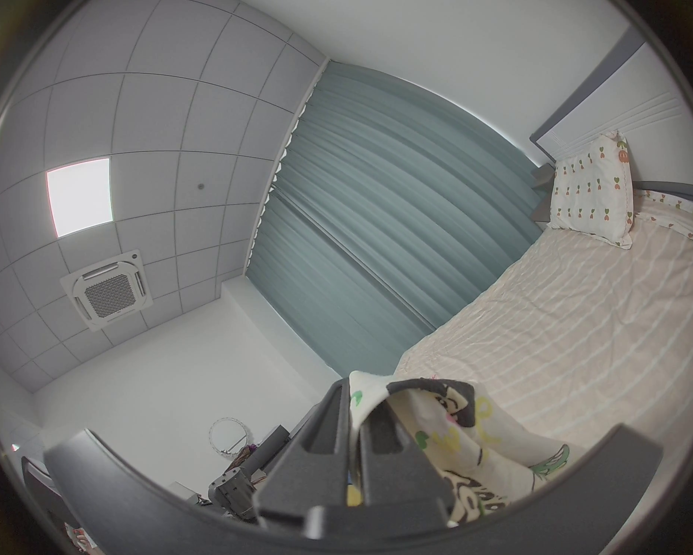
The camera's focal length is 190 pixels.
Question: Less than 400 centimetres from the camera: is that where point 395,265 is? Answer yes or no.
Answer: Yes.

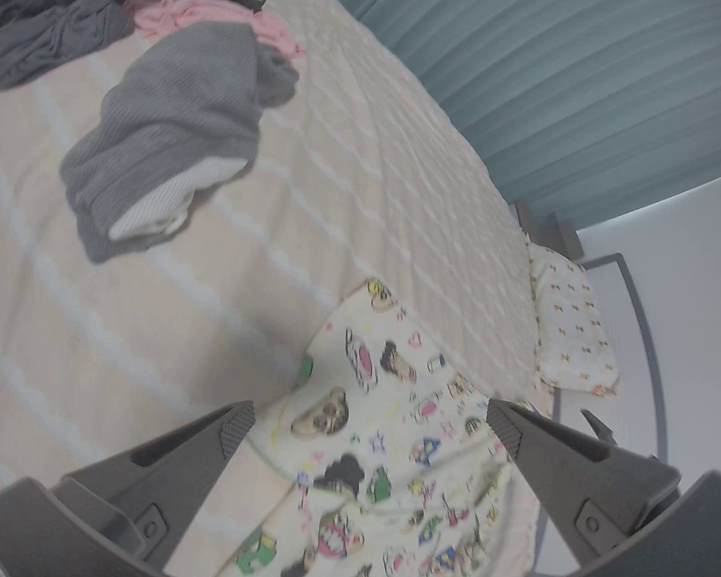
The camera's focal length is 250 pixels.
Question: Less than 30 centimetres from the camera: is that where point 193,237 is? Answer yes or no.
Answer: Yes.

